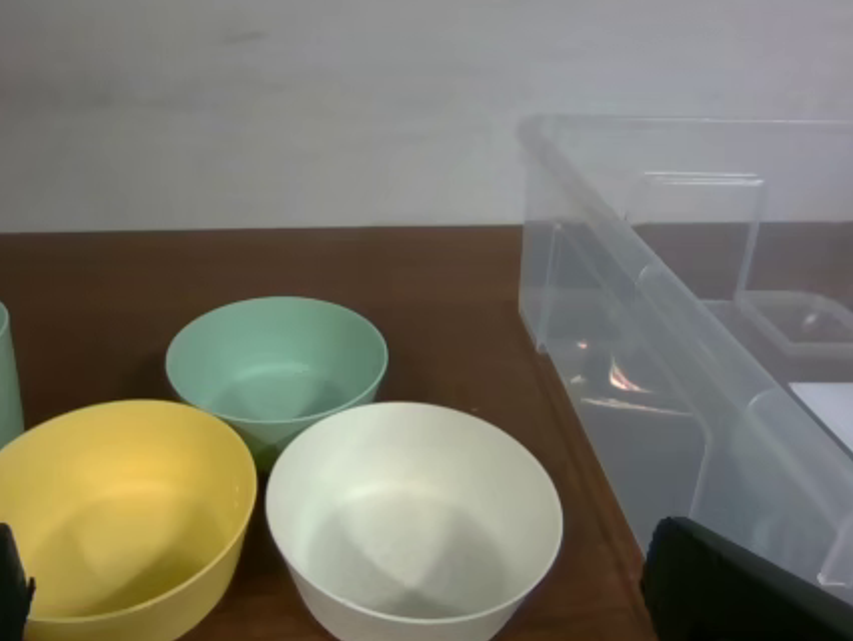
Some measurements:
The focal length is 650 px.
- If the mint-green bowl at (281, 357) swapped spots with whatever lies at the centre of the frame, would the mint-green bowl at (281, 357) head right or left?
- right
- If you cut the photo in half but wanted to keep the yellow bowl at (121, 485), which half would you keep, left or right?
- left
